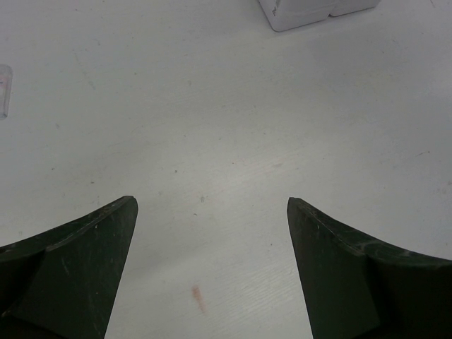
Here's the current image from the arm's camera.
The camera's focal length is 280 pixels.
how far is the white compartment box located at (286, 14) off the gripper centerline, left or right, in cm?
Right 8.9 cm.
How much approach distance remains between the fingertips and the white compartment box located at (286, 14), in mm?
305 mm.
